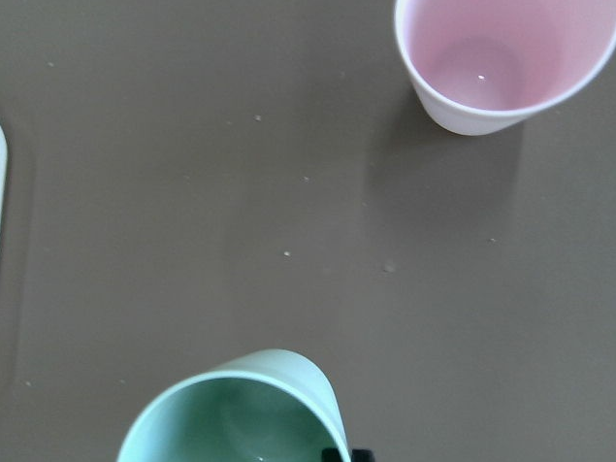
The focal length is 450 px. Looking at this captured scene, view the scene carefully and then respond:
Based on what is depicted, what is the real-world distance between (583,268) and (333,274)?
13.0 cm

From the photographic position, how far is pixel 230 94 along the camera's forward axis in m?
0.27

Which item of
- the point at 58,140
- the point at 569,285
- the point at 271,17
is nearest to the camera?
the point at 569,285

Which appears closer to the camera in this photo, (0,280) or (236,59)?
(236,59)

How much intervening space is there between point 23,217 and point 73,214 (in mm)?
40

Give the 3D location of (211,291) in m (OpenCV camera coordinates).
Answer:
(-0.059, 0.037, 0.276)

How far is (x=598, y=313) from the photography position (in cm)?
22.8

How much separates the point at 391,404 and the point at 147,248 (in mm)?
175

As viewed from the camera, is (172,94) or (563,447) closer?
(563,447)

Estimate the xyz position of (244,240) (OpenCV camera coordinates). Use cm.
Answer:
(-3.8, 0.6, 27.1)

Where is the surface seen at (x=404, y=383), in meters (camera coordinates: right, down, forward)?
(0.053, 0.085, 0.250)

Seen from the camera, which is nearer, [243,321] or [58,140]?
[243,321]

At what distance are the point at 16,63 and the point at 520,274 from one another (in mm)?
351

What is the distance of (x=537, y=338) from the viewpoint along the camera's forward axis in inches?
9.23

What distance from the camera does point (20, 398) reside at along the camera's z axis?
308 mm

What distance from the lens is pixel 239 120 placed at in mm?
272

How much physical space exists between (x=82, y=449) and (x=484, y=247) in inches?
11.22

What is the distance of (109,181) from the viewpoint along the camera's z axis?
0.958ft

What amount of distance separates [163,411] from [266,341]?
92 mm

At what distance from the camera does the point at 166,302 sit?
0.928 feet

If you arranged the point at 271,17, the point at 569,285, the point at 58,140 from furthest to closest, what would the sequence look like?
the point at 58,140
the point at 271,17
the point at 569,285

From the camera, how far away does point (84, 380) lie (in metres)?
0.30

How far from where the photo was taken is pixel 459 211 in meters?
0.24
